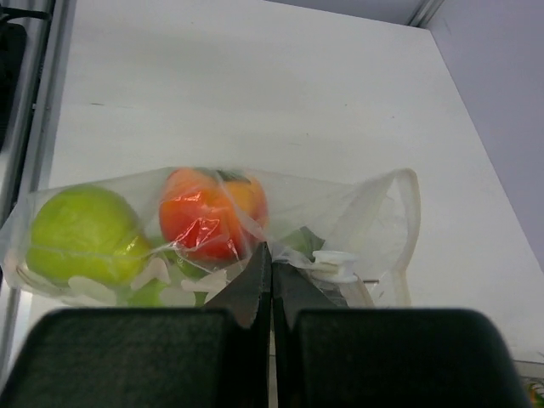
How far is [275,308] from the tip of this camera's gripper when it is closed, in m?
0.071

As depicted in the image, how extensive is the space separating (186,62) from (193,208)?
0.387 meters

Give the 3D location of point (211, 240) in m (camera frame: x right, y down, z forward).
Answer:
(-0.040, 0.020, 0.207)

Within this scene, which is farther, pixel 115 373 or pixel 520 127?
pixel 520 127

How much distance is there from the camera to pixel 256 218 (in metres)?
0.216

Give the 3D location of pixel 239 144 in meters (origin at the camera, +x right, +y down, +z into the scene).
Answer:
(-0.052, -0.090, 0.476)

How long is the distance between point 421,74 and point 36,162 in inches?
26.72

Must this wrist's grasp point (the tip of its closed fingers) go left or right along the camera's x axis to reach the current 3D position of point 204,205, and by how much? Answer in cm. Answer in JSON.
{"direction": "left", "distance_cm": 4.4}

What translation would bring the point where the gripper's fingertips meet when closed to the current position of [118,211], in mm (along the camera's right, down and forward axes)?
(-97, -17, 60)

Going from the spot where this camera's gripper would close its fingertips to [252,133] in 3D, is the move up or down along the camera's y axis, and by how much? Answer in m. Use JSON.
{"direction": "up", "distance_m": 0.128}

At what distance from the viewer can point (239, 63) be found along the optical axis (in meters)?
0.544

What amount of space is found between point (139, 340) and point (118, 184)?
1.353 ft

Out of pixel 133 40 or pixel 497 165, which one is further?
pixel 497 165

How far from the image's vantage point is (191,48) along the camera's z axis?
530 mm

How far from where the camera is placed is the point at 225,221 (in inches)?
8.24

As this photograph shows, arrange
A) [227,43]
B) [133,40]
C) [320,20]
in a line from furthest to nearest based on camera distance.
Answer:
[320,20], [227,43], [133,40]

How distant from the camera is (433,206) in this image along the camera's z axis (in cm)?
52.6

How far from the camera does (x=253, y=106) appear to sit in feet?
1.683

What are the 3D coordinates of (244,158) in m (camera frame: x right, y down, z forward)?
(-0.044, -0.069, 0.468)

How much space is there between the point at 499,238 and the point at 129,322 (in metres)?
0.630

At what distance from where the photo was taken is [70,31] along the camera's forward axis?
48.3cm

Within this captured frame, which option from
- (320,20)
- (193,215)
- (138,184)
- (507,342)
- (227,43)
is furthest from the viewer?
(320,20)

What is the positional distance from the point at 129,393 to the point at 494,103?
74.5 cm

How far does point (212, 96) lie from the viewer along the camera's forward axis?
50.0 cm

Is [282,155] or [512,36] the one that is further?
[512,36]

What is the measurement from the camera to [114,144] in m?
0.424

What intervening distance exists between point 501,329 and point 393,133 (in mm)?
338
